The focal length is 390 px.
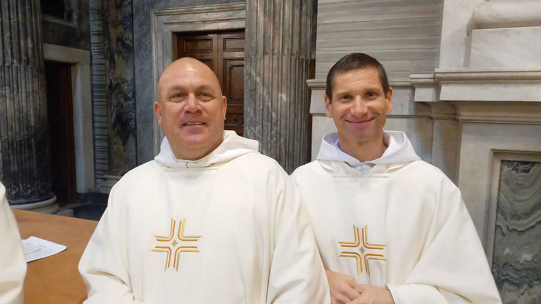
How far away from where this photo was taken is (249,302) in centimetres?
158

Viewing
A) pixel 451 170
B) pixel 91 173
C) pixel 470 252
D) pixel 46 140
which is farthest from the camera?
pixel 91 173

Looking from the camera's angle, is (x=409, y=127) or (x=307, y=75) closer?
(x=409, y=127)

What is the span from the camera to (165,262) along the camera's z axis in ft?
5.40

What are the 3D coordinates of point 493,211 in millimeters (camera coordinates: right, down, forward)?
(1461, 391, 2553)

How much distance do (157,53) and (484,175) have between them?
5.22 m

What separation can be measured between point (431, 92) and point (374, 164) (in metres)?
1.32

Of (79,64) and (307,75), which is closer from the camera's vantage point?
(307,75)

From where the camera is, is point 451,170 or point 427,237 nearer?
point 427,237

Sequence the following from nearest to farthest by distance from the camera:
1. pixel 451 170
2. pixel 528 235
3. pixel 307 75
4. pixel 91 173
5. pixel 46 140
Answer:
pixel 528 235
pixel 451 170
pixel 307 75
pixel 46 140
pixel 91 173

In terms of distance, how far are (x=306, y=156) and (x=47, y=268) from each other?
2742mm

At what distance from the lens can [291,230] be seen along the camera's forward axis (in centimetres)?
158

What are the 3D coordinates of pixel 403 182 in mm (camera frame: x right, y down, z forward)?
(585, 136, 1715)

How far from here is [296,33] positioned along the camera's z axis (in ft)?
13.7

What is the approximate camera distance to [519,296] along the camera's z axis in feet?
8.29

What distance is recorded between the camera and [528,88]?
227 centimetres

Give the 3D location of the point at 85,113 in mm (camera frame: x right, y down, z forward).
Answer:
(-3147, -660, 6641)

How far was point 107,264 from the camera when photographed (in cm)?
169

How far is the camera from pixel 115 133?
22.0 ft

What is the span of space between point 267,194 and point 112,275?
2.47ft

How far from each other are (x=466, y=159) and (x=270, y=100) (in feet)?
6.96

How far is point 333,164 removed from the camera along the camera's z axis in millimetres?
1823

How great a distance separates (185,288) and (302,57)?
3.15m
